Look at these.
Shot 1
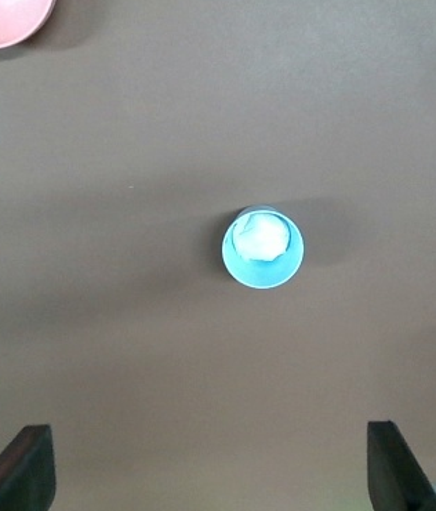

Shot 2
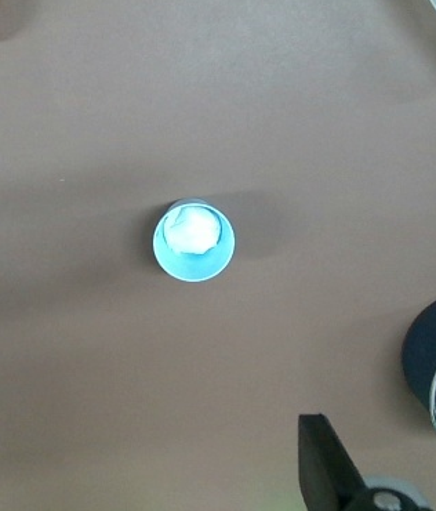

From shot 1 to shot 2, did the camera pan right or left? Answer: right
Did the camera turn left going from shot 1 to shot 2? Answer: no
